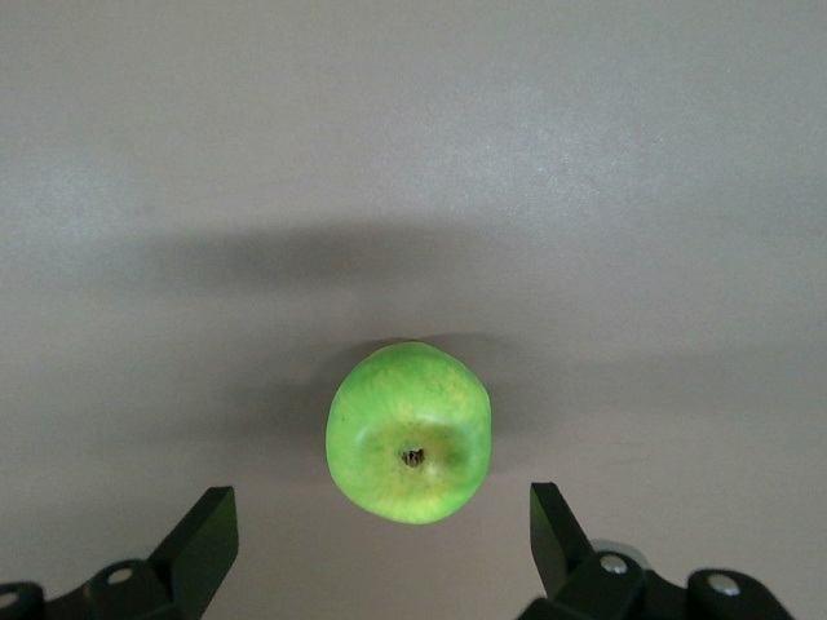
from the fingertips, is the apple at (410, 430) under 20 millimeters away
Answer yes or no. No.
